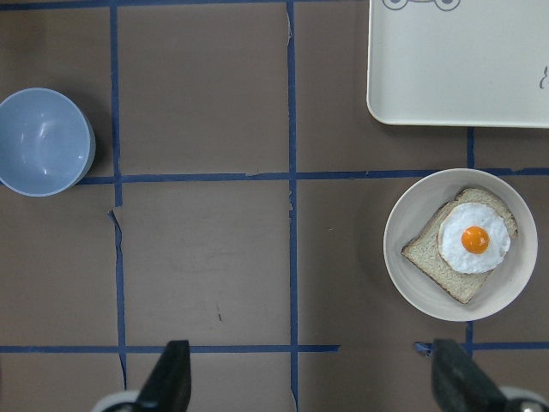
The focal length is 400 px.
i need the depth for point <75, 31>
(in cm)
53.8
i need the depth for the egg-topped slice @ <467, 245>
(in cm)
50.8
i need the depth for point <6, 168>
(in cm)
51.4
